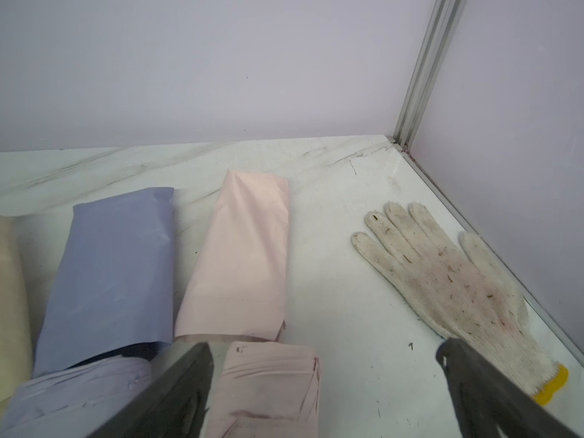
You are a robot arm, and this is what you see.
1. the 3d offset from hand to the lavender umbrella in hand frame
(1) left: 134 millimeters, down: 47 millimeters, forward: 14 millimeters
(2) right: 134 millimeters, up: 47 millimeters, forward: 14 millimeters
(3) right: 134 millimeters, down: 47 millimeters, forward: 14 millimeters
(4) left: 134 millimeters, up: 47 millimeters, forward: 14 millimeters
1
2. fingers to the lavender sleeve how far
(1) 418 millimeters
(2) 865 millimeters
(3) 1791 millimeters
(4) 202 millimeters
4
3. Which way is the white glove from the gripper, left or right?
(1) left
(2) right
2
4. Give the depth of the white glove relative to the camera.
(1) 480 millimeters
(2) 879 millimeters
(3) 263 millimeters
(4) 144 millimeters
3
